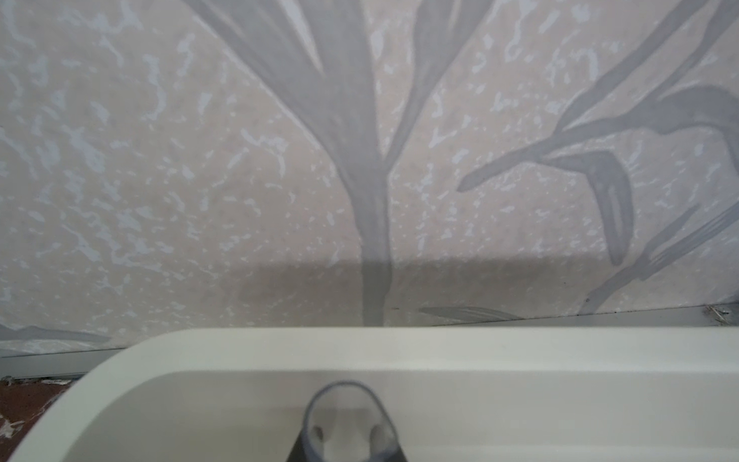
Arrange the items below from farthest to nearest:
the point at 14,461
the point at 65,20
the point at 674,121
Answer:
1. the point at 674,121
2. the point at 65,20
3. the point at 14,461

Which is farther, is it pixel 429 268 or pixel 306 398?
pixel 429 268

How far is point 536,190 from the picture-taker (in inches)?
9.70

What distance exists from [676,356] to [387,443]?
79 mm

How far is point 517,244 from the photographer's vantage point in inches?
10.84

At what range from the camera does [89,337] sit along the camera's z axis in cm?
28.6

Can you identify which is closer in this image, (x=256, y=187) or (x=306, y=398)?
(x=306, y=398)

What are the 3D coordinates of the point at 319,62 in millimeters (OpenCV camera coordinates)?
(-27, -81, 179)

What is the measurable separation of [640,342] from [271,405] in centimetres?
10.5

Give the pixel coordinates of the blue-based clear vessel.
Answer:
(346, 424)

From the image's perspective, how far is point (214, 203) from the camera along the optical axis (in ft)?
0.725

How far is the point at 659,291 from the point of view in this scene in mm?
327

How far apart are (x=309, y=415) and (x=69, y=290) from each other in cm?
27.7

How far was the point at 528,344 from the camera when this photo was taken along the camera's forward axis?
0.095 m

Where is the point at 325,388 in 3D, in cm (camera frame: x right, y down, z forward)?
(-1.2, 4.0, 8.9)

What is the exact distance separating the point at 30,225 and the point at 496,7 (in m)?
0.306

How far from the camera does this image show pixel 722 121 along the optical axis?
0.231 m

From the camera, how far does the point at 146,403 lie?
86 millimetres
